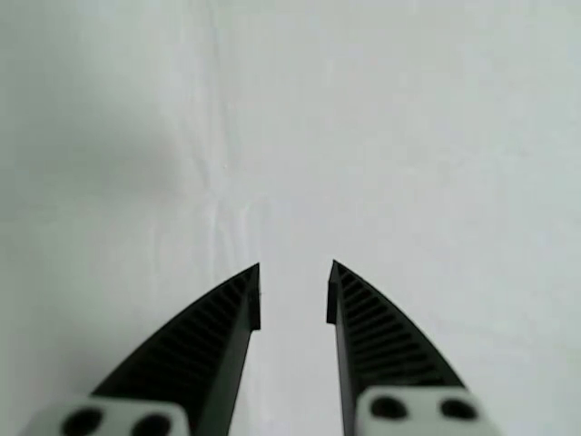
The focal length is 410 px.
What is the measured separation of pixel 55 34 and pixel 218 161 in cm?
11.8

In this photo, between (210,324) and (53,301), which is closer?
(210,324)

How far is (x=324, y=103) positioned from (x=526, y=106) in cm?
10.9

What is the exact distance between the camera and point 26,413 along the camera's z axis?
27.0 centimetres

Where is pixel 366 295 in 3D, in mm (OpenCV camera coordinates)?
(21, 21, 113)

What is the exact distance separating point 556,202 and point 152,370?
23.4cm

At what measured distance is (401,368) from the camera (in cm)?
8.6

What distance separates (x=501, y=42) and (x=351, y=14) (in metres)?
0.081

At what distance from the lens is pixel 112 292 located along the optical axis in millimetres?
254

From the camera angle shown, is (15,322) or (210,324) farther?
(15,322)

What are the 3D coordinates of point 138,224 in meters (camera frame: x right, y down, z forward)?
(-0.091, 0.004, 0.247)

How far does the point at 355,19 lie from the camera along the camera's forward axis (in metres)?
0.222

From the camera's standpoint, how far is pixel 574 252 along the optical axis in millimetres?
235

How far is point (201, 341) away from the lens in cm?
9.6

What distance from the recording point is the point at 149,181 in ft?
0.797

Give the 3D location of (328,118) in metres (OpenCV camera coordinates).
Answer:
(0.022, -0.056, 0.230)

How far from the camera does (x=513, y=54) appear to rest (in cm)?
21.9

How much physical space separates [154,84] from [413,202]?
0.162 m

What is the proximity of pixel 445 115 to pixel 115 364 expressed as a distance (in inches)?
9.75

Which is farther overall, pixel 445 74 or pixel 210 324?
pixel 445 74

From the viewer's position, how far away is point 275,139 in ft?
0.765
